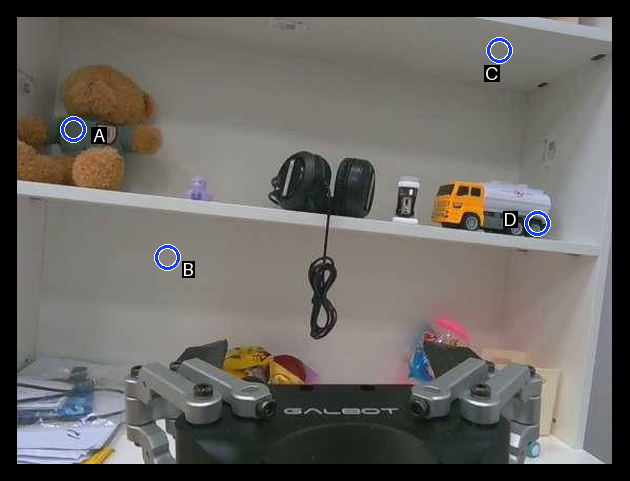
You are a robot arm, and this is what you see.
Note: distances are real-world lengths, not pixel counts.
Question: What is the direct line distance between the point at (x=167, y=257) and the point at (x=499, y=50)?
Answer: 0.720 m

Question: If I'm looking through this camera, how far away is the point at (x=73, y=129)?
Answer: 0.693 m

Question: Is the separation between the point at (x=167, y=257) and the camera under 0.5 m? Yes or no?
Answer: no

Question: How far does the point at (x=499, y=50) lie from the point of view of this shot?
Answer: 0.740 m

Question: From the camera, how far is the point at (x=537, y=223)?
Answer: 0.739 m

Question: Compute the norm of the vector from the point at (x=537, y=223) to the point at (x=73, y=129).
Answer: 0.817 m

